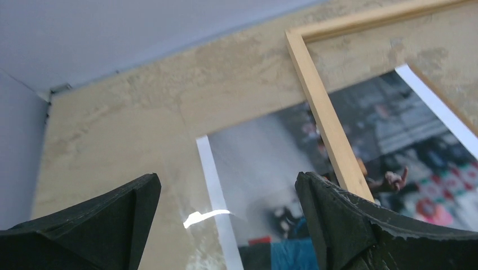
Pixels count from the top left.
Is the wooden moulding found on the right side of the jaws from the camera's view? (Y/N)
Y
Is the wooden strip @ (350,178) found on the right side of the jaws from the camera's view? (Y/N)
Y
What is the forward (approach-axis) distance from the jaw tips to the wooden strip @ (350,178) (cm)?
Around 5.0 centimetres to go.
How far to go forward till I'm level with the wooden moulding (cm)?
29.5 centimetres along the approach axis.
